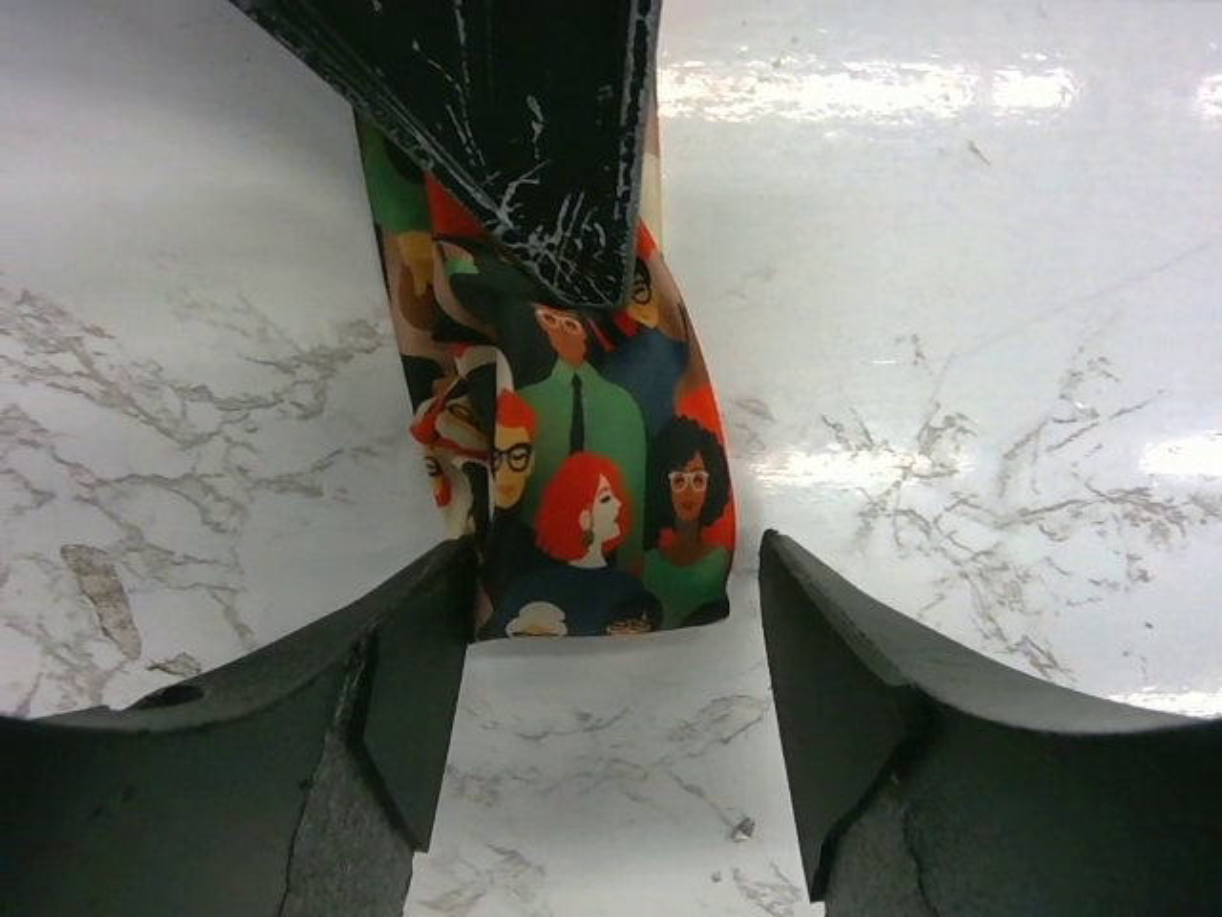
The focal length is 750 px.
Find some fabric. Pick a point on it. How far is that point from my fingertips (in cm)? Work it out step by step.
Where the fingertips would meet: at (613, 555), depth ≈ 14.9 cm
Fabric: at (566, 425), depth ≈ 12.0 cm
Ahead = object depth − fingertip depth = 12.0 − 14.9 = -2.9 cm
Right of the fingertips ≈ -0.7 cm
Down from the fingertips ≈ -2.4 cm
Straight-line distance = √(ahead² + right² + down²) = √((-2.9)² + (-0.7)² + (-2.4)²) = 3.8 cm
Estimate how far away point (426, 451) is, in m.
0.140
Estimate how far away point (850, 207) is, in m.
0.141
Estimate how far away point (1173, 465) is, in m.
0.157
